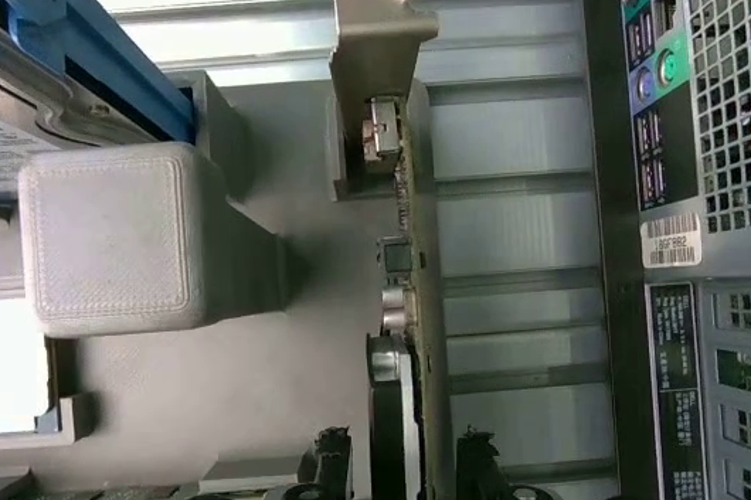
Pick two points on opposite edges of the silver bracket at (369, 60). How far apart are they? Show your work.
Physical size ≈ 1.8 cm
Endpoints: (330, 59), (415, 62)
Apparent size = √((415 - 330)² + (62 - 59)²) = 85 px
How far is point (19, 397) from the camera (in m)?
0.205
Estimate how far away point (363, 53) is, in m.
0.111
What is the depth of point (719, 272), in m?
0.167
